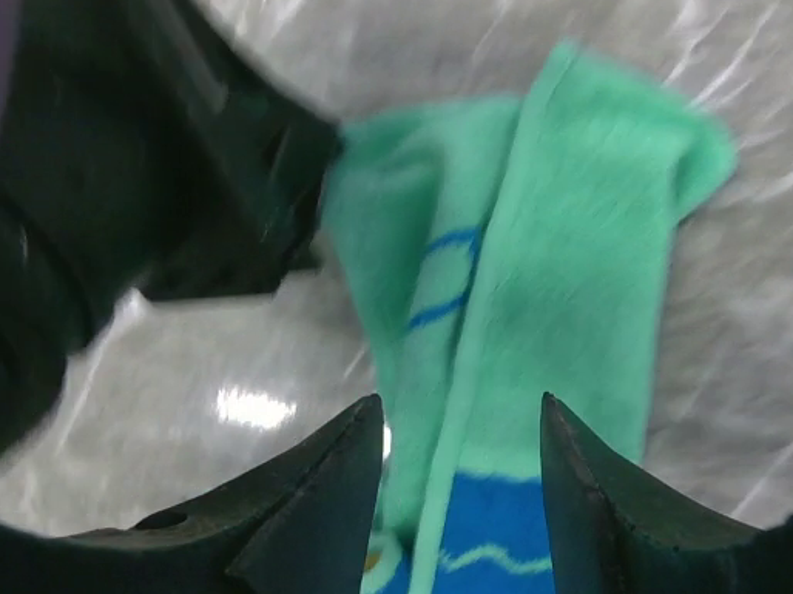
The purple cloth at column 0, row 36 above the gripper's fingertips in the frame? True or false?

True.

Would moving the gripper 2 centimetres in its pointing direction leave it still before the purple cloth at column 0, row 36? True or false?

True.

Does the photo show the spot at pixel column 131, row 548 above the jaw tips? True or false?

False.

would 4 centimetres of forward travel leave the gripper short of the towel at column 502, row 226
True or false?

True.

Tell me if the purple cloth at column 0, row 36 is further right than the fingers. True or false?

False.

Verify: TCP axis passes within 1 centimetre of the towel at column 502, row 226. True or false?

False.

